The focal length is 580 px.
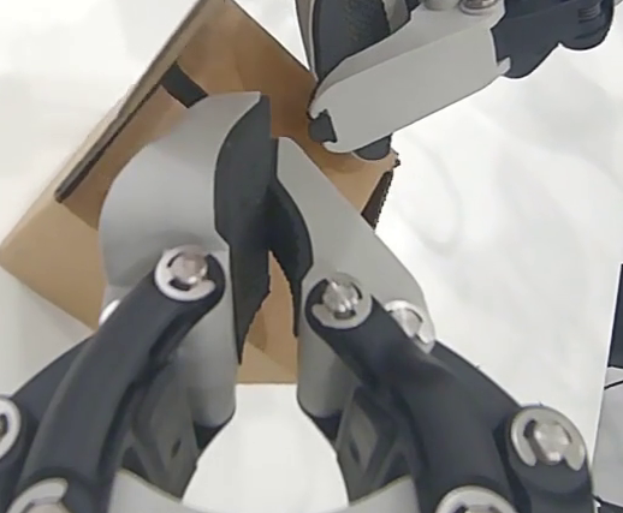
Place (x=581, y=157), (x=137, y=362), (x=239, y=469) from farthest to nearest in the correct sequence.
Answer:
(x=581, y=157), (x=239, y=469), (x=137, y=362)

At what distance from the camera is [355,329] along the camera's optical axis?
0.282ft

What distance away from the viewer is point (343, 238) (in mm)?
105

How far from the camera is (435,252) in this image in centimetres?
31.8

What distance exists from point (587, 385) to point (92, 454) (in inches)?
14.49

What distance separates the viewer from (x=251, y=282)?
11.3 cm

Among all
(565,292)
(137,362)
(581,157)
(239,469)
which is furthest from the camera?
(581,157)

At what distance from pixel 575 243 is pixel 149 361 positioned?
0.382 m

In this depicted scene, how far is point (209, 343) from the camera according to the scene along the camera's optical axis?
88 millimetres

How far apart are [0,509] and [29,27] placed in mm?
192

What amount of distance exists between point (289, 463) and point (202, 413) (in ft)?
0.520

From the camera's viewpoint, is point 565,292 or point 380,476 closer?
point 380,476

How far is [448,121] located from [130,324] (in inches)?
11.76

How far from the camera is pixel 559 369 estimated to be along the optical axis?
14.31 inches

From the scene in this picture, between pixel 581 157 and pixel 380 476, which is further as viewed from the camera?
pixel 581 157

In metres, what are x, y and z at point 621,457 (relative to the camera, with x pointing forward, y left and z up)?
(1.645, -0.803, -0.516)

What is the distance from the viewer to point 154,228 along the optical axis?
0.312 ft

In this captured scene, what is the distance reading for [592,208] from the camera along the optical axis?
16.84 inches

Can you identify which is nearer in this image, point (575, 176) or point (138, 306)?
point (138, 306)

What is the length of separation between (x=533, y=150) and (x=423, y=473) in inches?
14.43

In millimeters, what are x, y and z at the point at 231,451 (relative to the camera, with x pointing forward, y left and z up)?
(228, 30, -72)

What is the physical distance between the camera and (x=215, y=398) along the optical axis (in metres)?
0.094

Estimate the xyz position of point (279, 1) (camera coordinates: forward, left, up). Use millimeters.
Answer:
(283, 16, 132)
